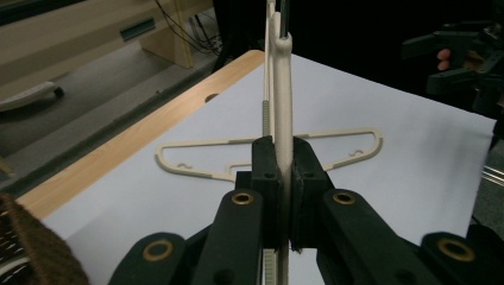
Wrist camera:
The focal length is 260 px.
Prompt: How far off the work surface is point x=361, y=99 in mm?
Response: 0

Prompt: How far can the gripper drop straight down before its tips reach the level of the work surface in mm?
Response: 262

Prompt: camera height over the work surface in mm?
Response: 350

